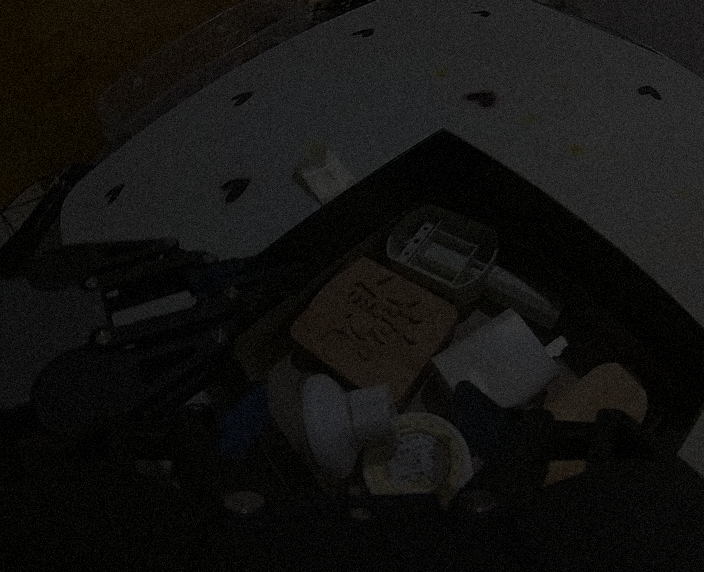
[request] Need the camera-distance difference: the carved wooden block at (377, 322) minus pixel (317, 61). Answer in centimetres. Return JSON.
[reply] {"estimate_cm": -21.0}
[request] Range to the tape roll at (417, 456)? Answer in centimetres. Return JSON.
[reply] {"estimate_cm": 17.6}
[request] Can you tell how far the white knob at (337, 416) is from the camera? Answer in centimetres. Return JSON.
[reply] {"estimate_cm": 16.5}
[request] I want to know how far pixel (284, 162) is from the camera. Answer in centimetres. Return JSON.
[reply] {"estimate_cm": 33.4}
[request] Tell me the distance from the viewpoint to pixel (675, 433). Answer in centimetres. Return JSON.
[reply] {"estimate_cm": 11.6}
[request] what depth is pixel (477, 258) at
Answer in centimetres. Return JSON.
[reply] {"estimate_cm": 22.5}
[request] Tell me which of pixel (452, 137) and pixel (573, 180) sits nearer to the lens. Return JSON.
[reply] {"estimate": "pixel (452, 137)"}
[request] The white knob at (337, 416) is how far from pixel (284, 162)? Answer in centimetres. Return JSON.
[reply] {"estimate_cm": 24.1}
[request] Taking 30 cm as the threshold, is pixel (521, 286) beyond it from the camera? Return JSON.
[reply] {"estimate": false}
